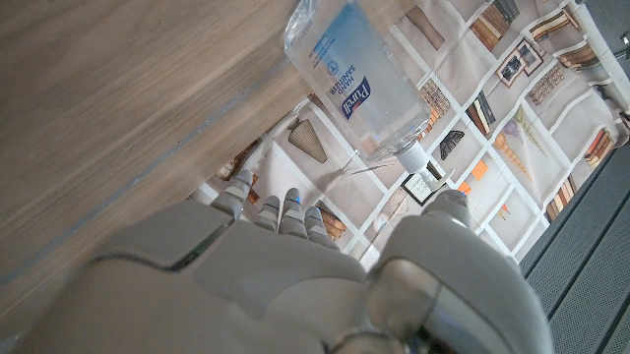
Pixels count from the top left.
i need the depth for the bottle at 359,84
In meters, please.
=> roughly 0.241 meters
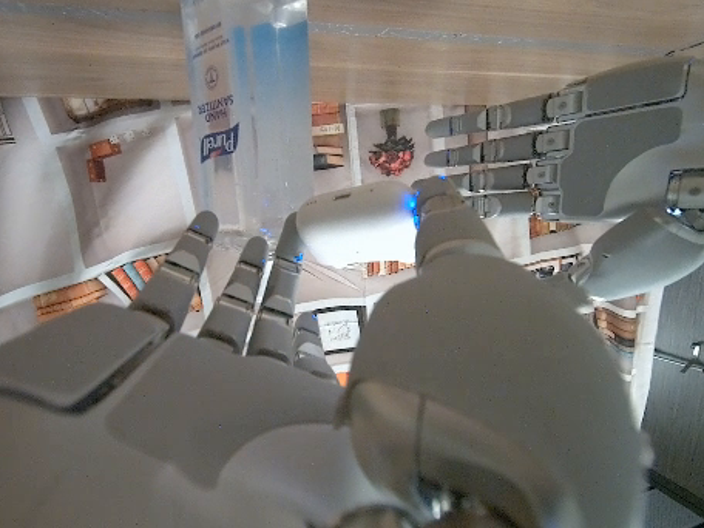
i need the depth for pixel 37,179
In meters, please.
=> roughly 0.476 meters
